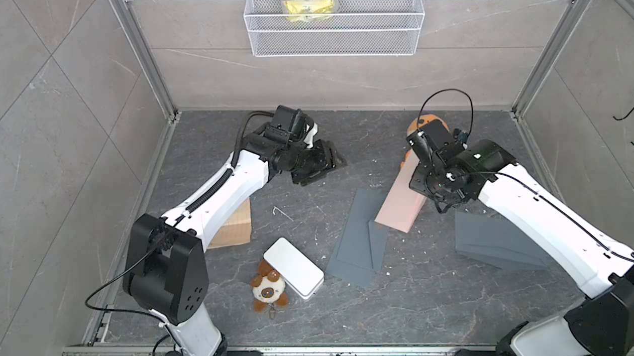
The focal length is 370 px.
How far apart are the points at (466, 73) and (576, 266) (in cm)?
80.8
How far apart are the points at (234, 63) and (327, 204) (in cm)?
52.0
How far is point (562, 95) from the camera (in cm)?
107.6
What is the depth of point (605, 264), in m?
0.43
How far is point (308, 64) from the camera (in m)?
1.15
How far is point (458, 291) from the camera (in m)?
0.86
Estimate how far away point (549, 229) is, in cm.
46.7
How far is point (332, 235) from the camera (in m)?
0.95
